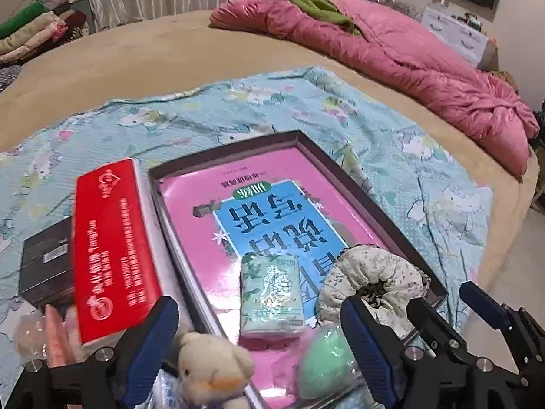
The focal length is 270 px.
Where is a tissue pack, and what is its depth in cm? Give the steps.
Location: (272, 294)
Opposite edges: (241, 295), (300, 296)
Apparent size = √((300 − 241)² + (296 − 295)²) = 59 px
Actual size ≈ 5.0 cm
Distance from the camera = focal length × actual size / apparent size = 270 × 5.0 / 59 = 22.9 cm
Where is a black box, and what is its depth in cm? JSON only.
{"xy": [47, 269], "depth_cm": 18.4}
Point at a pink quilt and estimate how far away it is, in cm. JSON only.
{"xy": [416, 60], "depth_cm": 56.7}
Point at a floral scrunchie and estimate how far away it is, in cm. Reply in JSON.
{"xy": [372, 279], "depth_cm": 22.7}
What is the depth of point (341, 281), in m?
0.232
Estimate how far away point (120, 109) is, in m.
0.446
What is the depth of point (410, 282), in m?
0.211
